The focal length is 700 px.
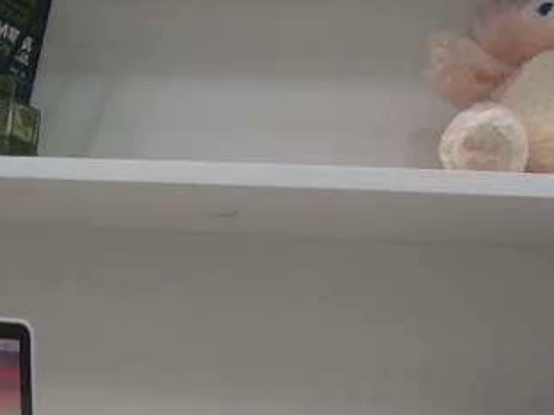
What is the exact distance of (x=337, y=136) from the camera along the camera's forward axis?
2.614 feet

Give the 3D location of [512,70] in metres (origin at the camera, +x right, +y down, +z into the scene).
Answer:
(0.229, -0.132, 0.682)

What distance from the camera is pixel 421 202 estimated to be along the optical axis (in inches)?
21.97

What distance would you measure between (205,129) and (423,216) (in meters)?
0.315

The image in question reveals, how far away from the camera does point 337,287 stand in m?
0.760

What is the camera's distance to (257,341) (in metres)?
0.764

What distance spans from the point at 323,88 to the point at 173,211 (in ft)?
0.798

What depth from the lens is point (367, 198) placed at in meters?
0.560

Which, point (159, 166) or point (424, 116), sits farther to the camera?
point (424, 116)

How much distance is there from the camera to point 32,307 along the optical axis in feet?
2.695

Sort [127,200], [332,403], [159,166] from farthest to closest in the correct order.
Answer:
[332,403] → [127,200] → [159,166]

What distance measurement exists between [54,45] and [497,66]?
52.6 centimetres

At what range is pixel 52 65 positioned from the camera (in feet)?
2.887

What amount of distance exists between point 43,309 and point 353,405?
14.77 inches

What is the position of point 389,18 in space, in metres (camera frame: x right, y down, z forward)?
(0.129, -0.213, 0.814)

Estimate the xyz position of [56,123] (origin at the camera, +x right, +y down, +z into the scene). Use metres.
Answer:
(-0.261, -0.097, 0.863)

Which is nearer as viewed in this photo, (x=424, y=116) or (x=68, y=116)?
(x=424, y=116)

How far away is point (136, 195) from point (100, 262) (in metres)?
0.218

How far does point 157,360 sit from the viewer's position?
0.781m

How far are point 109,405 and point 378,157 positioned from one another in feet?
1.349

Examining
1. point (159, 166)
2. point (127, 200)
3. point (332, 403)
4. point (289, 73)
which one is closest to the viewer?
point (159, 166)

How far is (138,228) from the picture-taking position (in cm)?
81.5

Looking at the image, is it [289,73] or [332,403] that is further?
[289,73]
